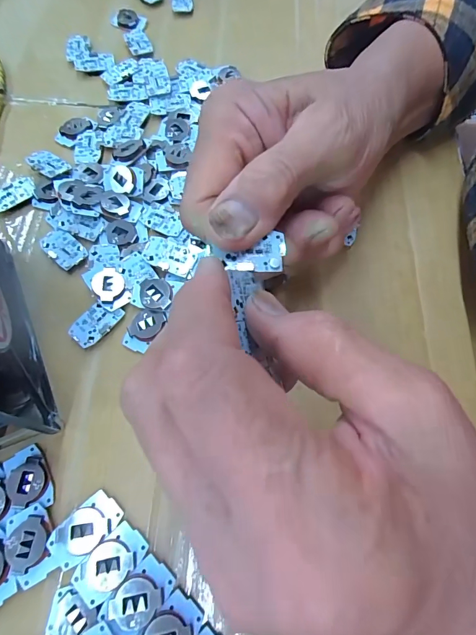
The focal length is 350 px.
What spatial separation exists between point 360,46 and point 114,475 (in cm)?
33.7

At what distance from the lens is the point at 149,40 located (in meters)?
0.278

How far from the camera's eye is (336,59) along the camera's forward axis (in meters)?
0.266

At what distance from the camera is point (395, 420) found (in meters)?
0.088

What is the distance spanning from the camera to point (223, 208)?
129 mm

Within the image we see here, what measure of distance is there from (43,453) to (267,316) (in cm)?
13.8

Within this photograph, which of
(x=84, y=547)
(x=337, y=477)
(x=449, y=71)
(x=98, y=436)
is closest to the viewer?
(x=337, y=477)

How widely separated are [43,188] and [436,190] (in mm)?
262

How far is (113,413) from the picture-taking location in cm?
17.9

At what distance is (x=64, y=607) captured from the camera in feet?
0.476

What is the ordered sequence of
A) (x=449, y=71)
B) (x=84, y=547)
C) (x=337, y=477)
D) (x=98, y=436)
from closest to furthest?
(x=337, y=477)
(x=84, y=547)
(x=98, y=436)
(x=449, y=71)

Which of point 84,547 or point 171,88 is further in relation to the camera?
point 171,88

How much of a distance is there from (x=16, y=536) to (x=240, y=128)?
19.8cm

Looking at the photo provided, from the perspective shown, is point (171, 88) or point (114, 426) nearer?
point (114, 426)

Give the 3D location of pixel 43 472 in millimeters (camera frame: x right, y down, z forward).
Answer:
(-93, 74, 164)

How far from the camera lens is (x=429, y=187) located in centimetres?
23.6

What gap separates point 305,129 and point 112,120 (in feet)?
0.583

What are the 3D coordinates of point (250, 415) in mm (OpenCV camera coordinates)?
(2, 19, 68)

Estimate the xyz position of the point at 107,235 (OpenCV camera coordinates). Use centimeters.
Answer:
(-8.1, -5.1, 21.5)

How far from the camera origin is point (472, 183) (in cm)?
20.6

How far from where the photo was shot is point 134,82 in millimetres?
259

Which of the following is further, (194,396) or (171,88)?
(171,88)

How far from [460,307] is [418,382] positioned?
0.471 ft
